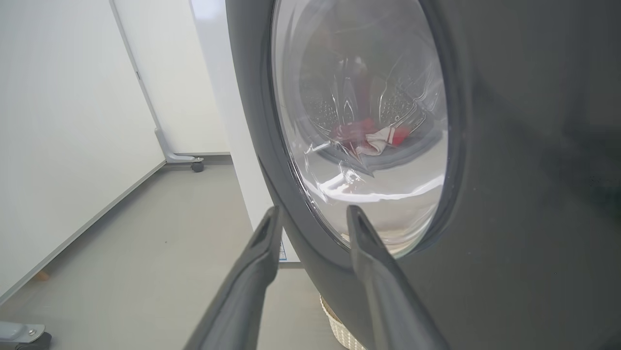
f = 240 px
Q1. Find which of point (267,326) and point (203,188) lies farther from the camera.
A1. point (203,188)

Q2. Find which of point (167,256) and point (98,146) lies farther from the camera.
A2. point (98,146)

Q3. Find which of point (237,234) and point (207,190) lies farther from the camera.
A3. point (207,190)

Q4. Give the depth of point (109,268) relative to the camera.
A4. 692 mm

Q5. Measure point (203,188) to point (109,268), straight line.
A5. 430 mm

